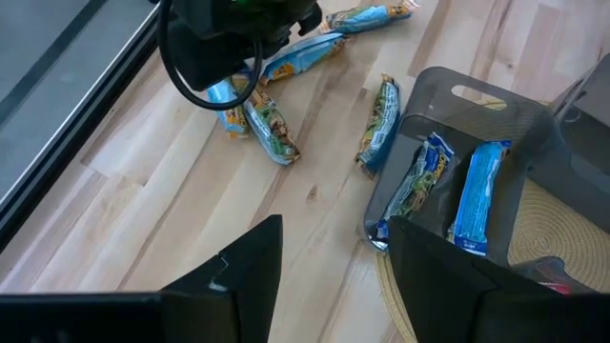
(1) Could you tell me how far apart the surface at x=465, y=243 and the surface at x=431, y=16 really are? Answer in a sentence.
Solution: The estimated distance from the surface at x=431, y=16 to the surface at x=465, y=243 is 31.4 cm.
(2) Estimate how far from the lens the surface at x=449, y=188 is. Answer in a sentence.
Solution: The surface at x=449, y=188 sits 35.1 cm from the camera.
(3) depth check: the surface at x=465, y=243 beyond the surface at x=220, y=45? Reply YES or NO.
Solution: YES
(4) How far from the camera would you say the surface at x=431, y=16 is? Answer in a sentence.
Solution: The depth of the surface at x=431, y=16 is 43.0 cm.
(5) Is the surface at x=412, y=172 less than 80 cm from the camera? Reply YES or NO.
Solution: YES
